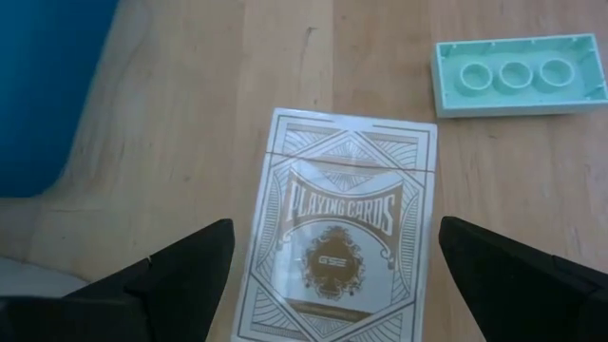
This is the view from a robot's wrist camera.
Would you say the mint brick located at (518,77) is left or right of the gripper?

Confirmed: right.

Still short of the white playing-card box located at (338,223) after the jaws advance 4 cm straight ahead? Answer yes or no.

no

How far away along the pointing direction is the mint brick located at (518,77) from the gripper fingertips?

Around 39 mm forward.

